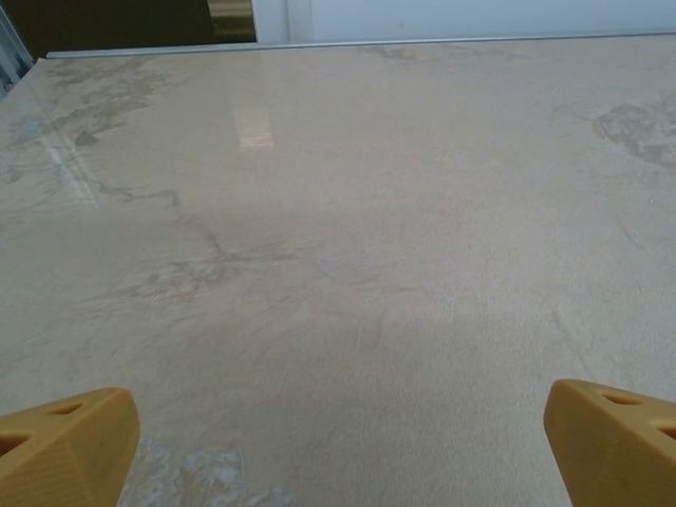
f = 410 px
| nearest pick (the spot at pixel (276, 377), the spot at pixel (375, 157)) | spot at pixel (276, 377) |
| the spot at pixel (194, 280) camera distance (centimetres) | 20.9 |
| camera range to the spot at pixel (306, 161) (centimetres) | 26.9 |
| range to the spot at pixel (567, 165) (centimetres) | 25.9 |
| front-most of the spot at pixel (659, 88), the spot at pixel (414, 428) | spot at pixel (414, 428) |
